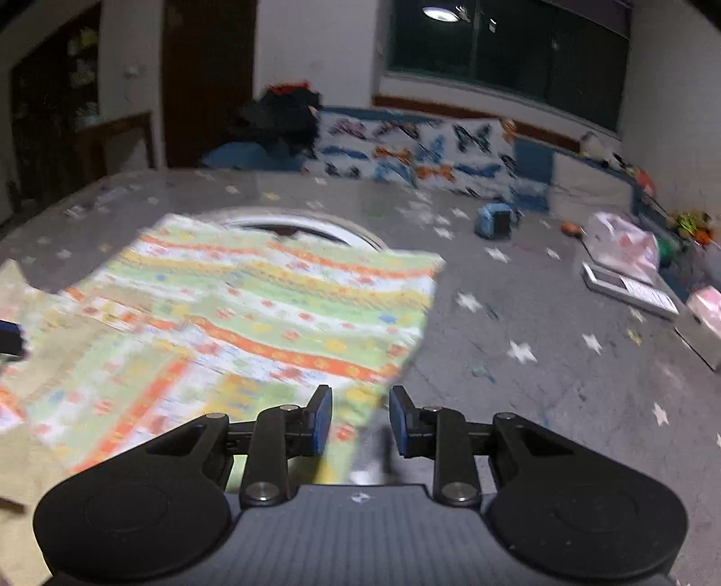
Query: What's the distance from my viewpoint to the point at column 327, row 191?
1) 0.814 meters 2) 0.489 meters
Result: 2
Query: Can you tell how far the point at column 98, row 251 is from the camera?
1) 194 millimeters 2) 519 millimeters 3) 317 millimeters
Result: 3
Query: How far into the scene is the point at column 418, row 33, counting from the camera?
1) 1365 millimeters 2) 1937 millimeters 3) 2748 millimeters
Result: 2
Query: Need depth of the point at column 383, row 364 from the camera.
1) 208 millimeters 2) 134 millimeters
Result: 1
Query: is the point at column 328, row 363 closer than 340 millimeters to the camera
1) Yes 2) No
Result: 1
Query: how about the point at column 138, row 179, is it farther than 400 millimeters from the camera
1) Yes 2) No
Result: 1
